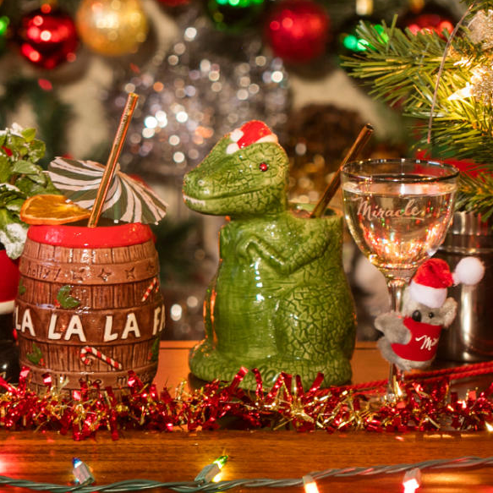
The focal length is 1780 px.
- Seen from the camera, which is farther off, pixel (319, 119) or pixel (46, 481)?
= pixel (319, 119)
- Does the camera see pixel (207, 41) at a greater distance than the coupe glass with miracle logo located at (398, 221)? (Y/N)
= Y
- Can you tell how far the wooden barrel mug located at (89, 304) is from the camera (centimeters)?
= 117.8
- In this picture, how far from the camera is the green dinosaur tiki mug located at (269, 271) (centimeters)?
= 123.2
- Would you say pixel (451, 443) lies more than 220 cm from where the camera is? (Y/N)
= N
